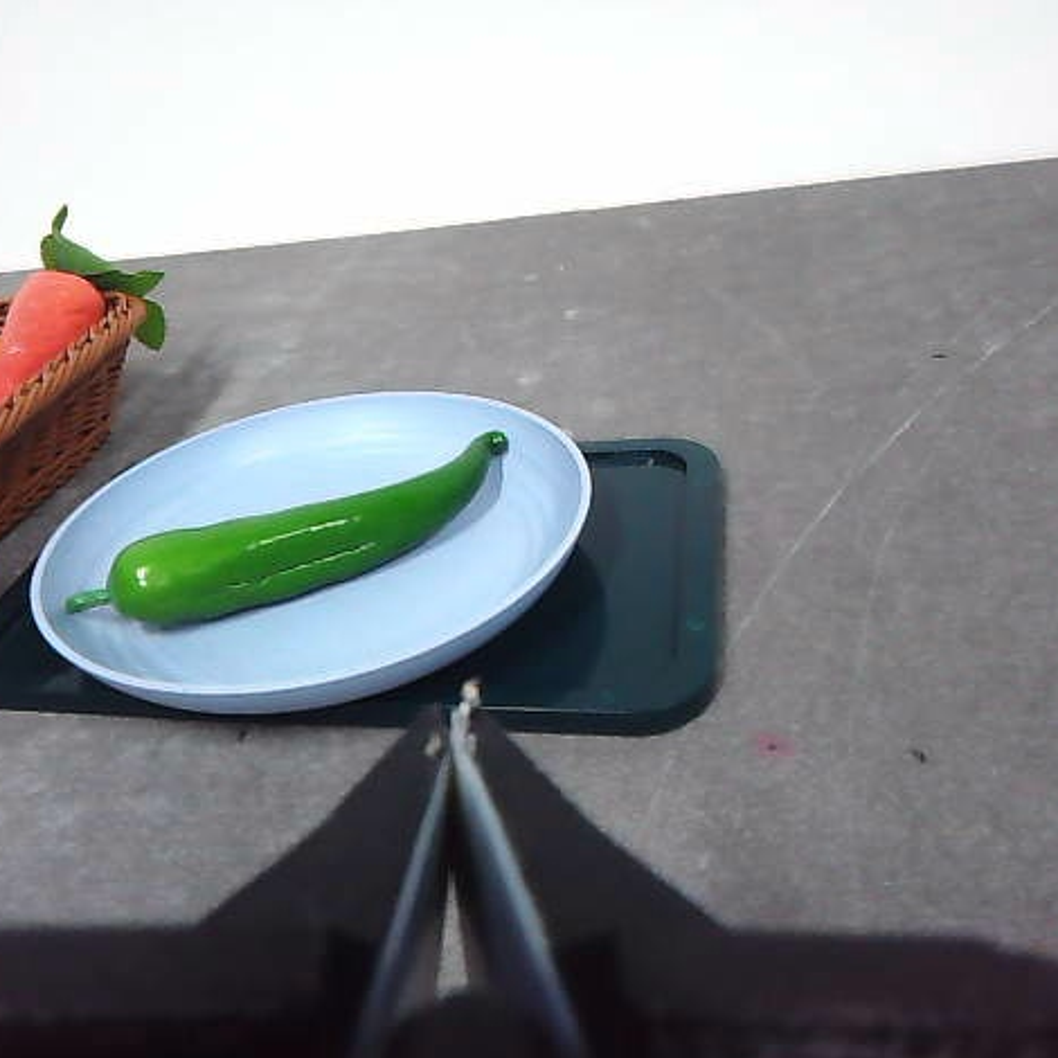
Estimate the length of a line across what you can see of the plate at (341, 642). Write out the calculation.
Actual size ≈ 18.6 cm
Opposite edges: (38, 628), (589, 481)
Apparent size = √((589 − 38)² + (628 − 481)²) = 570 px
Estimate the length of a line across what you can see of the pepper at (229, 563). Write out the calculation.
Actual size ≈ 15.0 cm
Opposite edges: (74, 611), (479, 487)
Apparent size = √((479 − 74)² + (611 − 487)²) = 424 px
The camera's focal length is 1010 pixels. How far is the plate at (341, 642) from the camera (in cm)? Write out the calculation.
Distance from the camera = focal length × actual size ÷ apparent size = 1010 × 18.6 ÷ 570 = 33.0 cm
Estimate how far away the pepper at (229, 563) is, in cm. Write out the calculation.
Distance from the camera = focal length × actual size ÷ apparent size = 1010 × 15.0 ÷ 424 = 35.7 cm
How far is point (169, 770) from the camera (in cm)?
31.0
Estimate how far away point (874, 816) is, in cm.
25.8
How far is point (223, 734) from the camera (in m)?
0.32
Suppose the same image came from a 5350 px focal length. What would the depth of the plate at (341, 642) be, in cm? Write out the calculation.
Distance from the camera = focal length × actual size ÷ apparent size = 5350 × 18.6 ÷ 570 = 174.6 cm
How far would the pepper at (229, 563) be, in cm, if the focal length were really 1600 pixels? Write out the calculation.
Distance from the camera = focal length × actual size ÷ apparent size = 1600 × 15.0 ÷ 424 = 56.6 cm
